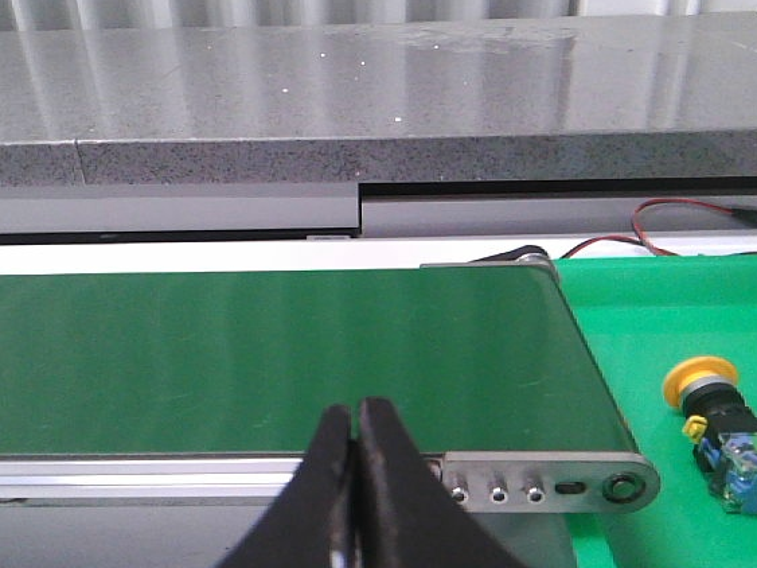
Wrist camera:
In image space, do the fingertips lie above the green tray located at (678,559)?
Yes.
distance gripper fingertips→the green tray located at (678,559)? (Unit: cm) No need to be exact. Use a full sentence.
The green tray located at (678,559) is located 24 centimetres from the end effector's fingertips.
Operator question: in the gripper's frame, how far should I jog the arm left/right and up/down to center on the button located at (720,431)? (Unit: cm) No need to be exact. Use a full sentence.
In the end effector's frame, pointing the fingers straight at the button located at (720,431) calls for a shift of 17 centimetres right and 11 centimetres down.
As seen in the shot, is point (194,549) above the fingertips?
No.
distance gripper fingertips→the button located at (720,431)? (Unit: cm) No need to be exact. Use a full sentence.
The button located at (720,431) is located 27 centimetres from the end effector's fingertips.
